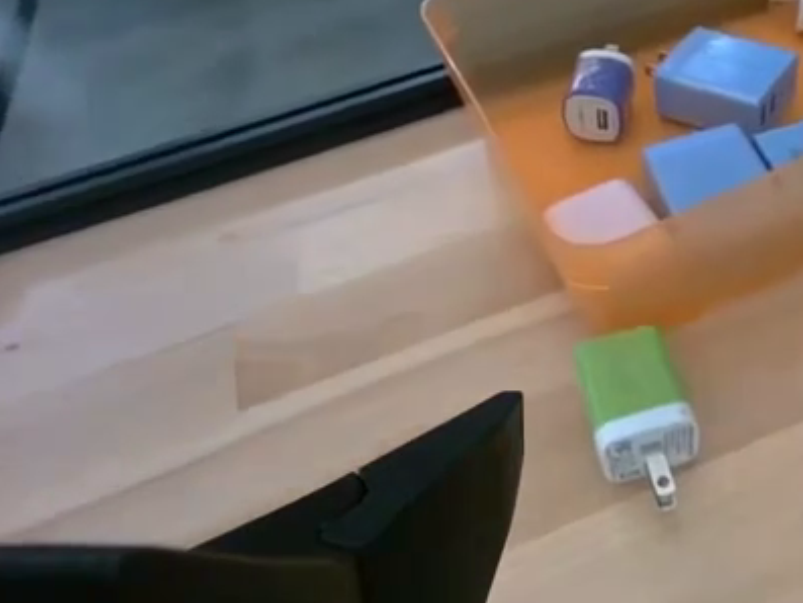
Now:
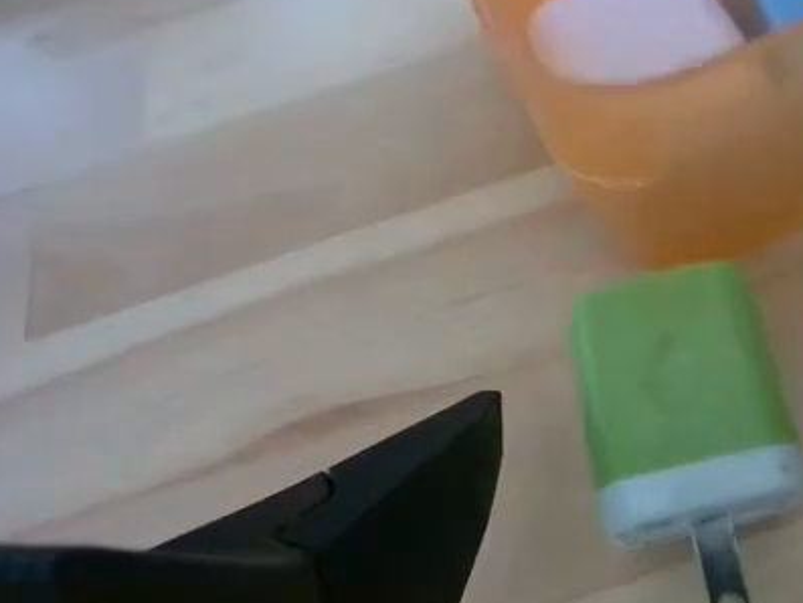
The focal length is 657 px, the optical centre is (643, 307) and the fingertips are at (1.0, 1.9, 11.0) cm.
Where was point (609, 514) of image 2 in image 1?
[598, 445]
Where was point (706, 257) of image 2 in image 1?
[643, 324]
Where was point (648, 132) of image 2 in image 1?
[610, 265]
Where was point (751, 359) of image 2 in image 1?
[666, 367]
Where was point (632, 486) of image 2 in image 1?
[607, 425]
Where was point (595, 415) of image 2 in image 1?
[587, 398]
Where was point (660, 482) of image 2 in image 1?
[622, 422]
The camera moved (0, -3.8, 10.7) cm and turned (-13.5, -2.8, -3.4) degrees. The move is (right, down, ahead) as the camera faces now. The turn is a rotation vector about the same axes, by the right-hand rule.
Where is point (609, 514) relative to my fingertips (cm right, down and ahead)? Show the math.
Match in image 1: (598, 445)
Lens distortion: small
Corrected for the turn = (598, 445) rotated by (13.5, 2.8, 3.4) degrees = (628, 286)
Disparity in y = 286 - 514 = -228 px
Pixels from centre = 286 - 307 = -21 px
Depth = (focal length × move down - pixels from centre × move ahead) / disparity = (657 × (-3.8) - (-21) × 10.7) / (-228) = (-2496.6 - (-224.7)) / (-228) = -2271.9 / (-228) = 10.0 cm
Right of the camera = (x - centre x) × depth / focal length = (609 - 643) × 10.0 / 657 = -0.5 cm
Down from the camera = (y - centre y) × depth / focal length = (514 - 307) × 10.0 / 657 = 3.2 cm
From the fingertips = (right, down, depth) - fingertips = (-0.5, 3.2, 10.0) - (1.0, 1.9, 11.0) = (-1.5, 1.3, -1.0) cm
Between the fingers? yes
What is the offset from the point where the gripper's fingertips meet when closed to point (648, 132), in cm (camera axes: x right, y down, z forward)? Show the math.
Match in image 1: (610, 265)
Lens distortion: small, but the parallax is too slight for a reliable depth
Depth ≈ 9.5 cm
Right of the camera = (x - centre x) × depth / focal length = (648 - 643) × 9.5 / 657 = 0.1 cm
Down from the camera = (y - centre y) × depth / focal length = (132 - 307) × 9.5 / 657 = -2.5 cm
From the fingertips = (right, down, depth) - fingertips = (0.1, -2.5, 9.5) - (1.0, 1.9, 11.0) = (-0.9, -4.4, -1.5) cm
Between the fingers? no
